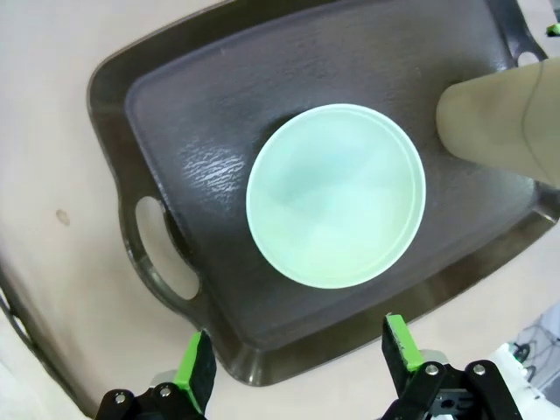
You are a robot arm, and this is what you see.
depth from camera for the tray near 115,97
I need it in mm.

Approximately 193 mm.

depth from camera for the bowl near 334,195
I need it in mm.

Approximately 205 mm.

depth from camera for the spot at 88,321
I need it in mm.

Approximately 229 mm.

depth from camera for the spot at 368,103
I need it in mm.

Approximately 235 mm.

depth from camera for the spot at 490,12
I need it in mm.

Approximately 225 mm.

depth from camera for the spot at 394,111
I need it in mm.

Approximately 242 mm.

